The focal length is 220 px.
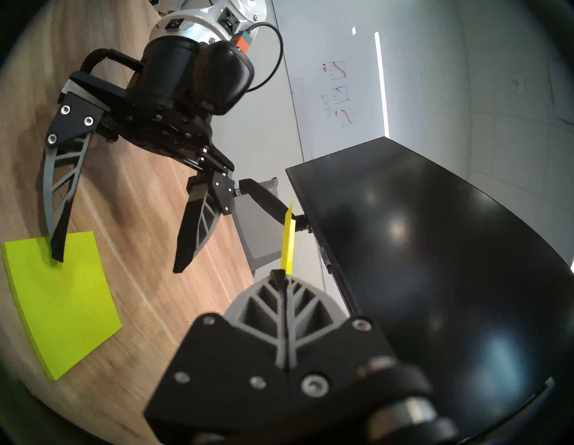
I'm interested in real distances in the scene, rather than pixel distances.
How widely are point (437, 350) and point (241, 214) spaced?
1.056 meters

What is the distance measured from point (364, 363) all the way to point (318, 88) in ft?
6.681

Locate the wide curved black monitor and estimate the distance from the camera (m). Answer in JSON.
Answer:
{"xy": [434, 264], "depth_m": 0.316}

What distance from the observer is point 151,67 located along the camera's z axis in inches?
5.21

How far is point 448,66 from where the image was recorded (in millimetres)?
1750

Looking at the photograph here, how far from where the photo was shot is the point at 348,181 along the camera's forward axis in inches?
22.16

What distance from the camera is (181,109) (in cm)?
13.7

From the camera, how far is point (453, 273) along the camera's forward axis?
294 millimetres

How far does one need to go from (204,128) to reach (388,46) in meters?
2.272

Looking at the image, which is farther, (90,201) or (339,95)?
(339,95)

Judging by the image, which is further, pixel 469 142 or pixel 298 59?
pixel 469 142

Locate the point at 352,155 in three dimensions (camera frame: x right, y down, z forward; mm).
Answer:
(216, -196, 673)

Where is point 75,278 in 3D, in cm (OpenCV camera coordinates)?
(-13.6, 4.0, 11.8)

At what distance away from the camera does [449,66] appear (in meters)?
1.752

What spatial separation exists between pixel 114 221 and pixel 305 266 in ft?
8.090

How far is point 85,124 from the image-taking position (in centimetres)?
10.1

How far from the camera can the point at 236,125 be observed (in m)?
1.798

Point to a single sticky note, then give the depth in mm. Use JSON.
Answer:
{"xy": [288, 246], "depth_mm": 135}

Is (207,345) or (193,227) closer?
(207,345)
